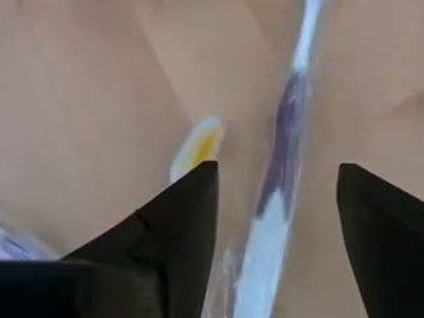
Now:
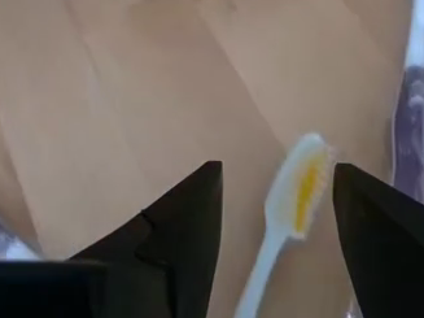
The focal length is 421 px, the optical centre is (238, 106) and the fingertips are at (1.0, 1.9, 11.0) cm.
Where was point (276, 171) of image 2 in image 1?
[182, 145]
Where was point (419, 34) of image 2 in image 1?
[303, 47]
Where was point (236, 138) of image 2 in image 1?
[153, 115]
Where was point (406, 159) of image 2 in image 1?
[281, 141]
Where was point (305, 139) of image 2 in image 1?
[206, 121]
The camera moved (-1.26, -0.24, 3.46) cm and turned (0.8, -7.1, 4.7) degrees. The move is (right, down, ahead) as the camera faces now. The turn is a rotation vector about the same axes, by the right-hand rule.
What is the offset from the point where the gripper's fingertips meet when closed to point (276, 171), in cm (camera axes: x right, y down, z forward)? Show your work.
Same point in image 1: (182, 145)
Lens distortion: small
With the camera's turn undone = (182, 145) rotated by (-0.8, 7.1, -4.7) degrees = (238, 153)
Parallax in x = 238 − 276 = -38 px
Pixels from centre = 238 − 238 = 0 px
Depth = (focal length × move right − pixels from centre × move ahead) / parallax = (421 × (-1.26) − 0 × 3.46) / (-38) = (-530.46 − 0) / (-38) = -530.46 / (-38) = 14.0 cm
Right of the camera = (x − centre x) × depth / focal length = (276 − 238) × 14.0 / 421 = 1.3 cm
Down from the camera = (y − centre y) × depth / focal length = (171 − 106) × 14.0 / 421 = 2.2 cm
From the fingertips = (right, down, depth) − fingertips = (1.3, 2.2, 14.0) − (1.0, 1.9, 11.0) = (0.3, 0.3, 3.0) cm
Between the fingers? no
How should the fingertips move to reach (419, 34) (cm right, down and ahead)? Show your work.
Same point in image 1: (303, 47)
Lens distortion: small
With the camera's turn undone = (303, 47) rotated by (-0.8, 7.1, -4.7) degrees = (352, 44)
Parallax in x = 352 − 419 = -67 px
Pixels from centre = 352 − 238 = 114 px
Depth = (focal length × move right − pixels from centre × move ahead) / parallax = (421 × (-1.26) − 114 × 3.46) / (-67) = (-530.46 − 394.44) / (-67) = -924.9 / (-67) = 13.8 cm
Right of the camera = (x − centre x) × depth / focal length = (419 − 238) × 13.8 / 421 = 5.9 cm
Down from the camera = (y − centre y) × depth / focal length = (34 − 106) × 13.8 / 421 = -2.4 cm
From the fingertips = (right, down, depth) − fingertips = (5.9, -2.4, 13.8) − (1.0, 1.9, 11.0) = (4.9, -4.3, 2.8) cm
Between the fingers? no
